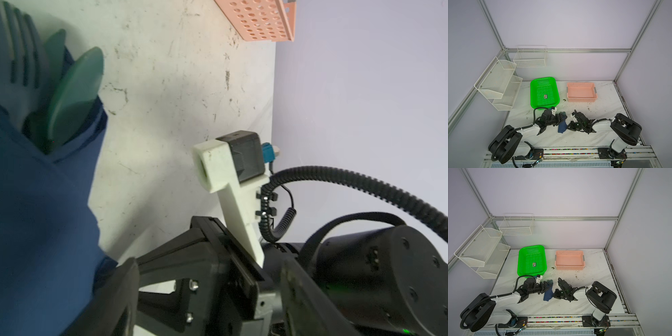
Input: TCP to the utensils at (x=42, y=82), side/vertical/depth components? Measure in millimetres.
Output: left: 81, up: 62 and forward: 50
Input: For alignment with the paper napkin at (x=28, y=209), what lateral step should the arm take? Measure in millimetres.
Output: left: 79
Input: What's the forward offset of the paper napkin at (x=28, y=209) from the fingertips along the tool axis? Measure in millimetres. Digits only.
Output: 16
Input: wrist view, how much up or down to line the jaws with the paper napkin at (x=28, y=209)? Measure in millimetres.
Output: up: 18
